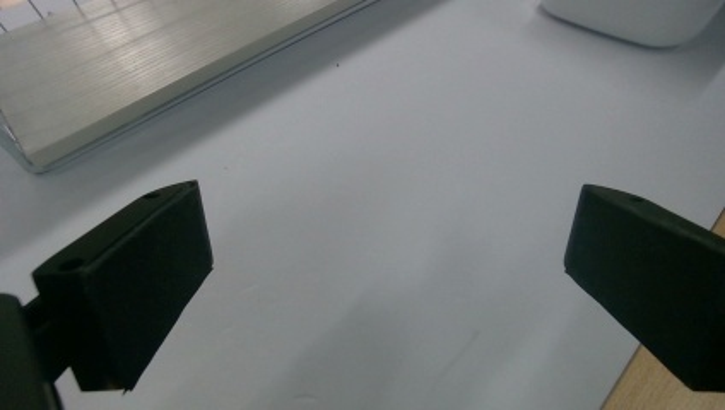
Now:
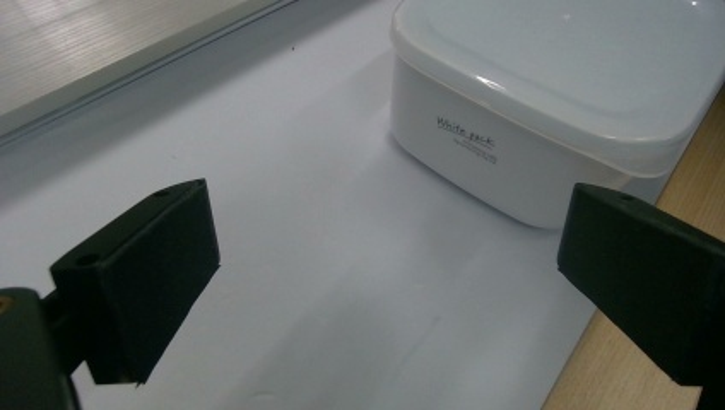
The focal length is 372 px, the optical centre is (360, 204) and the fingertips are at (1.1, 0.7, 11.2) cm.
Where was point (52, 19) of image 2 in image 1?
[124, 43]
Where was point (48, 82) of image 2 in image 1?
[119, 100]
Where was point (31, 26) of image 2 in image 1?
[106, 50]
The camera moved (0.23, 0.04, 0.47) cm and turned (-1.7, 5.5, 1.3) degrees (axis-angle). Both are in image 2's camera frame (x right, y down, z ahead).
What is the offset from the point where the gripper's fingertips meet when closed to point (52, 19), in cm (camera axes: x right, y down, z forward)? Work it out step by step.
Same point in image 1: (124, 43)
Lens distortion: small
Without the rotation = (124, 43) rotated by (1.7, -5.5, -1.3) degrees = (62, 24)
Disparity in x = 62 - 52 = 10 px
Pixels from centre = 62 - 360 = -298 px
Depth = (focal length * move right - pixels from centre * move ahead) / disparity = (372 * 0.23 - (-298) * 0.47) / 10 = (85.56 - (-140.06)) / 10 = 225.62 / 10 = 22.6 cm
Right of the camera ~ -19.0 cm
Down from the camera ~ -11.4 cm
Offset = (right, down, depth) - fingertips = (-19.0, -11.4, 22.6) - (1.1, 0.7, 11.2) = (-20.1, -12.1, 11.4) cm
Would closing now pinch that exact spot? no
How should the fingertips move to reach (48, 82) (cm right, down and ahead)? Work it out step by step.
Same point in image 1: (119, 100)
Lens distortion: small
Without the rotation = (119, 100) rotated by (1.7, -5.5, -1.3) degrees = (60, 86)
Disparity in x = 60 - 48 = 12 px
Pixels from centre = 60 - 360 = -300 px
Depth = (focal length * move right - pixels from centre * move ahead) / disparity = (372 * 0.23 - (-300) * 0.47) / 12 = (85.56 - (-141)) / 12 = 226.56 / 12 = 18.9 cm
Right of the camera ~ -16.1 cm
Down from the camera ~ -6.3 cm
Offset = (right, down, depth) - fingertips = (-16.1, -6.3, 18.9) - (1.1, 0.7, 11.2) = (-17.2, -7.0, 7.7) cm
Would closing now pinch that exact spot? no
